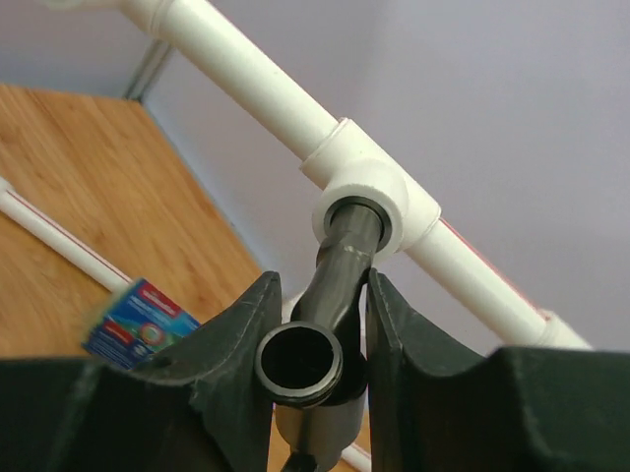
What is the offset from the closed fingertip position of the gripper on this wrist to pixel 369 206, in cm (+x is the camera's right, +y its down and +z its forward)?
(2.6, -2.9, 1.9)

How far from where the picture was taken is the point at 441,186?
2.000 feet

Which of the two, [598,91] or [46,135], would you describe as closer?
[598,91]

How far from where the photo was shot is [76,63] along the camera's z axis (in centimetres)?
71.8

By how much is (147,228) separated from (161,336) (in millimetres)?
232

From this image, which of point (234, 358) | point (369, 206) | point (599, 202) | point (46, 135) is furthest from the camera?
point (46, 135)

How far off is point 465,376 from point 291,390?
6.0cm

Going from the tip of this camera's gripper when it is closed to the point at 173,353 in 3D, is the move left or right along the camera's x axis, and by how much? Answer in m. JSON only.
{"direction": "left", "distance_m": 0.023}

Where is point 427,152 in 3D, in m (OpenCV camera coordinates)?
(0.165, -0.121, 0.612)

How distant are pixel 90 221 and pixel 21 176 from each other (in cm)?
9.7

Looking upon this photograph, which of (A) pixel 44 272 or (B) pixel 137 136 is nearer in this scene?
(A) pixel 44 272

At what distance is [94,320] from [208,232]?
26.2 cm

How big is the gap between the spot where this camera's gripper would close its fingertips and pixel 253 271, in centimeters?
58.2

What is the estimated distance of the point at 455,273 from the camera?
0.206 meters

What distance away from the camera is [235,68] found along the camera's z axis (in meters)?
0.183

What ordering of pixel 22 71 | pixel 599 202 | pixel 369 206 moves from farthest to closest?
1. pixel 22 71
2. pixel 599 202
3. pixel 369 206

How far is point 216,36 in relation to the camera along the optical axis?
18.0cm

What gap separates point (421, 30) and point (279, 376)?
608 millimetres

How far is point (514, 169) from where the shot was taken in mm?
562

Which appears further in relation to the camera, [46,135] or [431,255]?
[46,135]

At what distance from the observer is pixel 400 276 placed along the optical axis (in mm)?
657

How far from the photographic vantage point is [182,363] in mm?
74

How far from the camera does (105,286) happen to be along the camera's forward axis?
510 mm

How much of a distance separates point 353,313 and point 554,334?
0.487ft

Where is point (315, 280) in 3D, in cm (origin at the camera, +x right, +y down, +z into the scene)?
(0.0, 1.4, 13.3)

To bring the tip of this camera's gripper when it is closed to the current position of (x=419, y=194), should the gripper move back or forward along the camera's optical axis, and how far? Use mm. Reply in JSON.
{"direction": "forward", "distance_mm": 47}

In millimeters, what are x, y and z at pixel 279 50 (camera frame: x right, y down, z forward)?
(-59, -309, 699)
